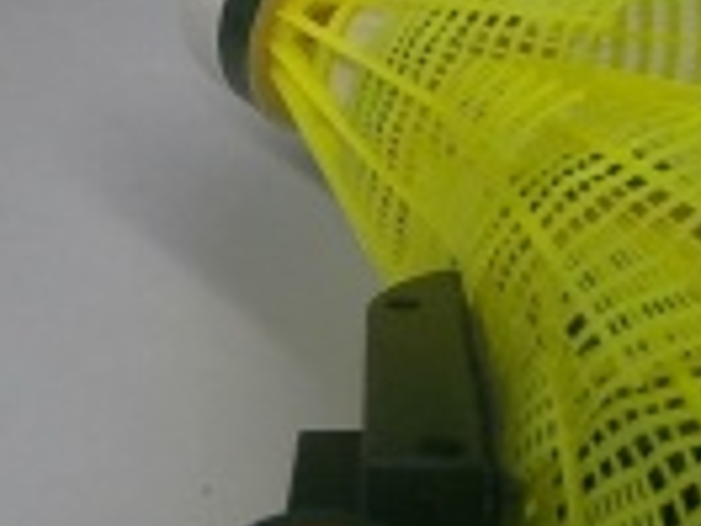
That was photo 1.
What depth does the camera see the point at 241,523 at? 13.8 cm from the camera.
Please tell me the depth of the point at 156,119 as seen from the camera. About 18.2 cm from the camera.
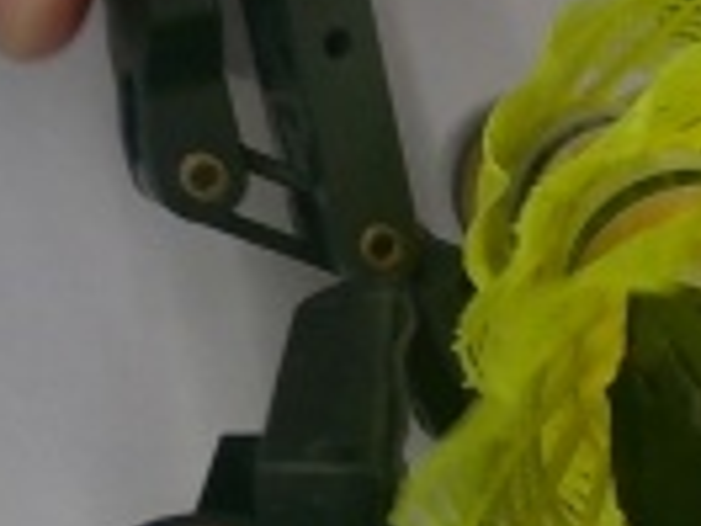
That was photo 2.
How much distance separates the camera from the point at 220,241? 20.2 cm.
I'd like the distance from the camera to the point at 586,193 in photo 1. It's 9.8 cm away.
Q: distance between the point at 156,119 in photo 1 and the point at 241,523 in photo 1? 7.1 cm
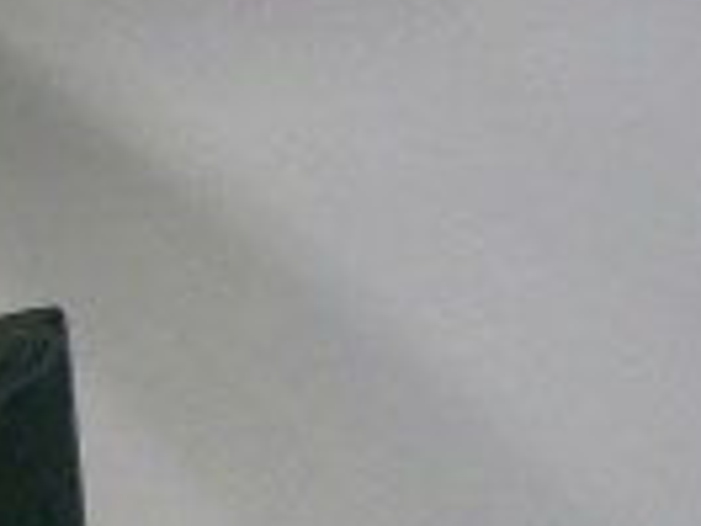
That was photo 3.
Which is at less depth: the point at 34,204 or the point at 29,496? The closer one is the point at 29,496.
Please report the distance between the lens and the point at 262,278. Somewhere near 26.7 cm.
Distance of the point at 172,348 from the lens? About 24.4 cm from the camera.
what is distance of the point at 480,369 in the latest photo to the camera The point at 480,369 in the latest photo sits about 25.7 cm away.
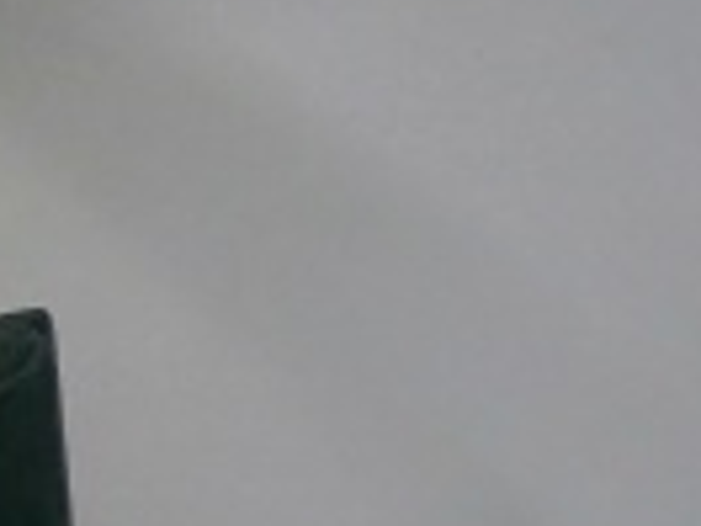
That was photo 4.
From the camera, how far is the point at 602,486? That's 20.9 cm.
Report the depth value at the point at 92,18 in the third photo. I'd say 34.3 cm.
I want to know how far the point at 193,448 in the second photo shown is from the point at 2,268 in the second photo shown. I'd say 4.4 cm.
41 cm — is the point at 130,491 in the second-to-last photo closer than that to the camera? Yes
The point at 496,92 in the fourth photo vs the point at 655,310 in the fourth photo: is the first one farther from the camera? Yes
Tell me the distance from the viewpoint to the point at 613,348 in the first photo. The depth is 8.2 cm.
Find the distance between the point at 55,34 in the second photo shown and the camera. Roughly 12.9 cm from the viewpoint.
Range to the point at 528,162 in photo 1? Estimated at 10.3 cm.
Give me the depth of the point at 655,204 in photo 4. I'd say 28.4 cm.
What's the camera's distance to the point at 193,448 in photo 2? Around 18.6 cm.
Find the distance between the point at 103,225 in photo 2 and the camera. 20.0 cm from the camera.
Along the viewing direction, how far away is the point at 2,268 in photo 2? About 19.5 cm.
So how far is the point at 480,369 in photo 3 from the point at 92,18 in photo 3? Just about 16.4 cm.
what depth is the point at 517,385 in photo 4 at That's 22.6 cm.
